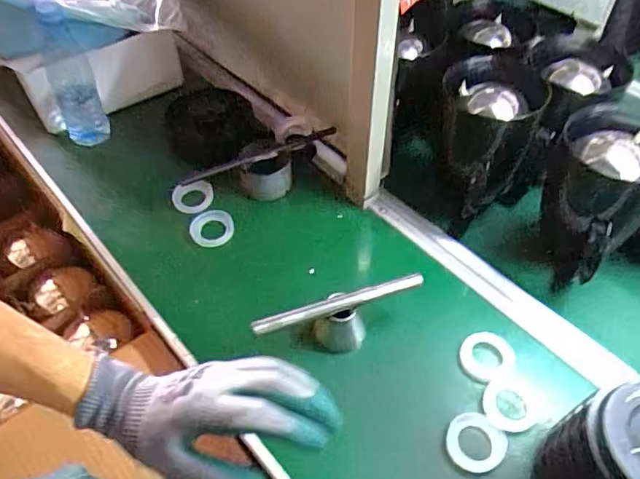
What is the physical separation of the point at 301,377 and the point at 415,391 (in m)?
0.24

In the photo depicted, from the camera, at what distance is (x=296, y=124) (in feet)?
2.80

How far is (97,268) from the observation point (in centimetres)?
78.4

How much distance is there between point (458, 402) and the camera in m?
0.59

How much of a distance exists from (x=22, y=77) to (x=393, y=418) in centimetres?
75.5

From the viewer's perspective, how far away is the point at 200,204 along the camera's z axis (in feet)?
2.60

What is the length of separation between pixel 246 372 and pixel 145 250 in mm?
388

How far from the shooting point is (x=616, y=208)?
0.63 m

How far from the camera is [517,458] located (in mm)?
548

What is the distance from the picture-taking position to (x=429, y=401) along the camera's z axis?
1.936 feet

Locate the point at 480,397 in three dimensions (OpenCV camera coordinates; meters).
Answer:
(0.179, 0.176, 0.598)

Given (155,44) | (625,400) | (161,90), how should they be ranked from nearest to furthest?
(625,400)
(155,44)
(161,90)

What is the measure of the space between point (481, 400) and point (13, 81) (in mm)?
858

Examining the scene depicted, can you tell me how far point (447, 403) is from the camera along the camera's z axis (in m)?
0.59

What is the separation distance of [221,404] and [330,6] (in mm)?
580

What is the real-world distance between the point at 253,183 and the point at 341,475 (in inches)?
16.54

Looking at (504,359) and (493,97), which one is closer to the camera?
(504,359)

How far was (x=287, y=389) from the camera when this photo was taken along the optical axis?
389 millimetres

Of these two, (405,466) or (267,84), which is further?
(267,84)

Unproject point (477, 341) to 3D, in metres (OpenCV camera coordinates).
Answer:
(0.186, 0.121, 0.634)

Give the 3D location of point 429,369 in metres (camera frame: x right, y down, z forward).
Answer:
(0.126, 0.149, 0.615)

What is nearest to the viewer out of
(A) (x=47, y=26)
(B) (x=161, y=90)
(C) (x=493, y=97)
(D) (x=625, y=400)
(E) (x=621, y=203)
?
(D) (x=625, y=400)

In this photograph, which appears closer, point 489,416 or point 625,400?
point 625,400
